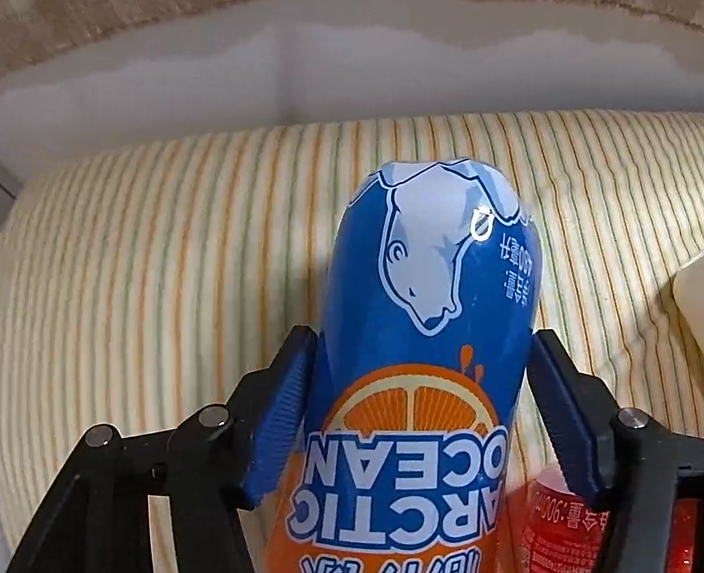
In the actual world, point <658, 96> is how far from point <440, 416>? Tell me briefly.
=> Close to 26.7 centimetres.
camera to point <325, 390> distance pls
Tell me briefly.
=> Somewhere near 9.8 centimetres.
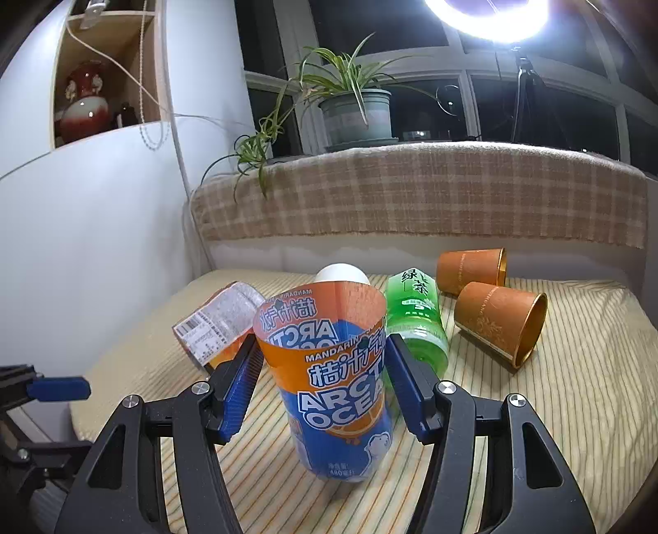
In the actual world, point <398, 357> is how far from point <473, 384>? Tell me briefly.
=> Close to 14.2 centimetres.
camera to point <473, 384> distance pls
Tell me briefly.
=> Somewhere near 17.7 centimetres.
